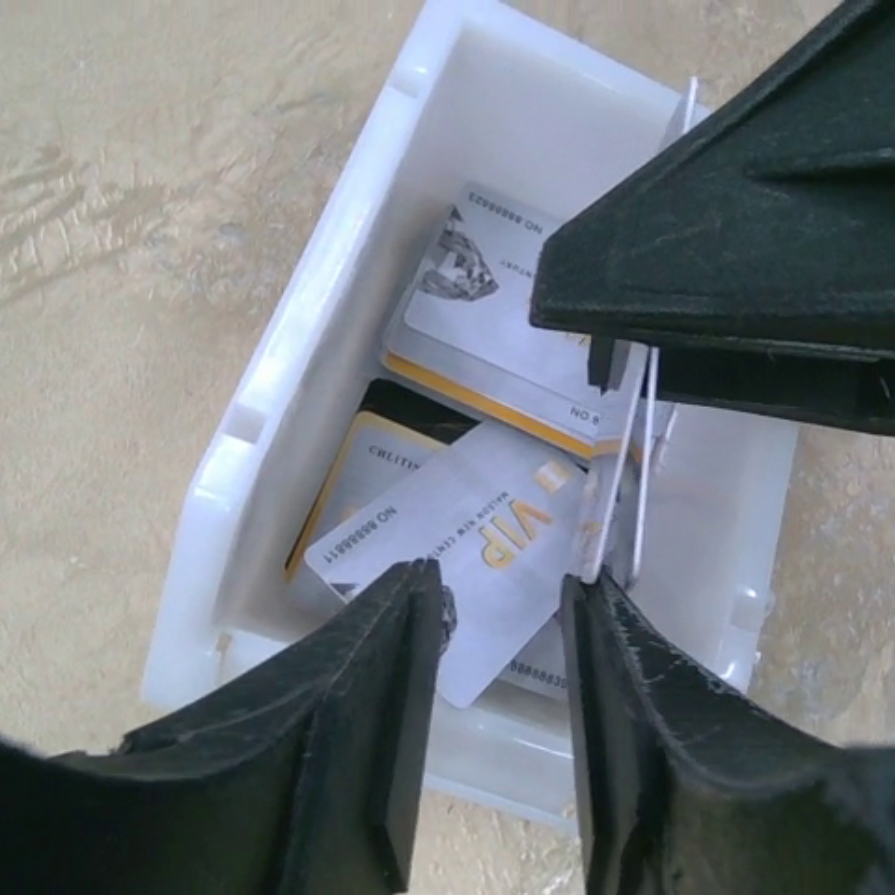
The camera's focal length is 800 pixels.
Range to the white bin seen at (517,112)? (Unit: cm) Number only.
21.3
